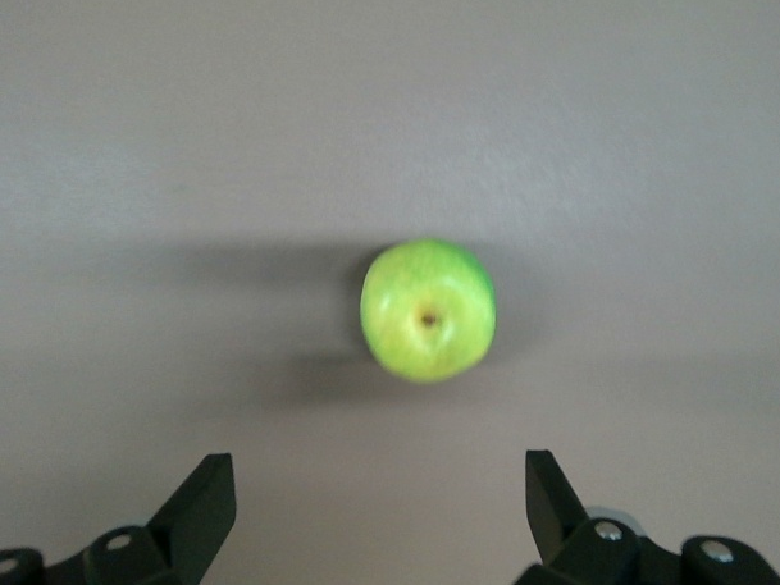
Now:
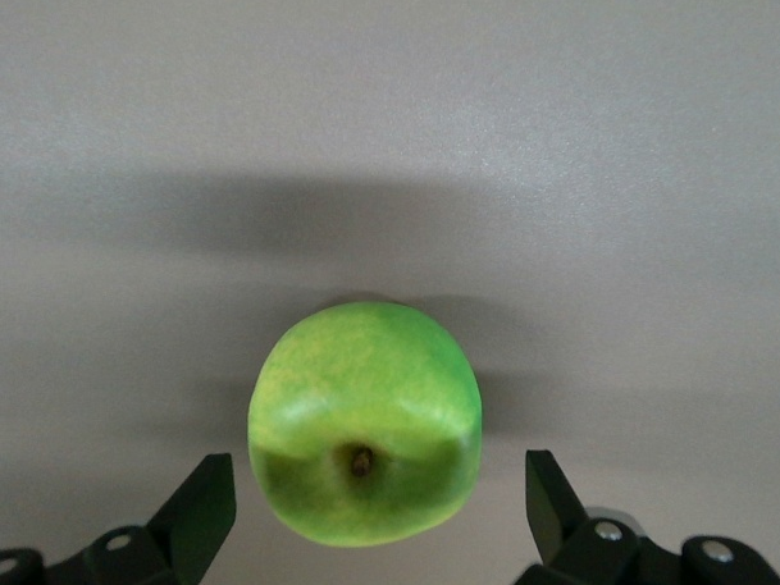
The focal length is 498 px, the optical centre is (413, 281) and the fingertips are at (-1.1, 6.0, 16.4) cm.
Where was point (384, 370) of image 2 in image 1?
[440, 263]
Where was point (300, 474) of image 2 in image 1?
[396, 325]
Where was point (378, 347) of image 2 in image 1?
[435, 253]
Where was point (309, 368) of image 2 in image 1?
[398, 266]
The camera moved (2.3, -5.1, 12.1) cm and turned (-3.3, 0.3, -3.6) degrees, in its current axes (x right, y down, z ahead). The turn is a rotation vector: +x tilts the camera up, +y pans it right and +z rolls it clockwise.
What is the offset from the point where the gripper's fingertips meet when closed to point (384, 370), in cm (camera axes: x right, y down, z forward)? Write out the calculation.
Match in image 1: (440, 263)
Lens distortion: small
Without the rotation = (440, 263) rotated by (3.3, -0.3, 3.6) degrees = (439, 236)
Parallax in y = 236 - 370 = -134 px
Pixels from centre = 236 - 281 = -45 px
Depth = (focal length × move down - pixels from centre × move ahead) / parallax = (498 × (-5.1) - (-45) × 12.1) / (-134) = (-2539.8 - (-544.5)) / (-134) = -1995.3 / (-134) = 14.9 cm
Right of the camera = (x - centre x) × depth / focal length = (384 - 413) × 14.9 / 498 = -0.9 cm
Down from the camera = (y - centre y) × depth / focal length = (370 - 281) × 14.9 / 498 = 2.7 cm
From the fingertips = (right, down, depth) - fingertips = (-0.9, 2.7, 14.9) - (-1.1, 6.0, 16.4) = (0.2, -3.3, -1.5) cm
If I closed now, would that point be between the fingertips? no
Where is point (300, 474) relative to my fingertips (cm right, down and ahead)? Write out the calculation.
Match in image 1: (396, 325)
Lens distortion: small
Without the rotation = (396, 325) rotated by (3.3, -0.3, 3.6) degrees = (392, 295)
Parallax in y = 295 - 474 = -179 px
Pixels from centre = 295 - 281 = 14 px
Depth = (focal length × move down - pixels from centre × move ahead) / parallax = (498 × (-5.1) - 14 × 12.1) / (-179) = (-2539.8 - 169.4) / (-179) = -2709.2 / (-179) = 15.1 cm
Right of the camera = (x - centre x) × depth / focal length = (300 - 413) × 15.1 / 498 = -3.4 cm
Down from the camera = (y - centre y) × depth / focal length = (474 - 281) × 15.1 / 498 = 5.9 cm
From the fingertips = (right, down, depth) - fingertips = (-3.4, 5.9, 15.1) - (-1.1, 6.0, 16.4) = (-2.3, -0.1, -1.3) cm
If I closed now, would that point be between the fingertips? maybe
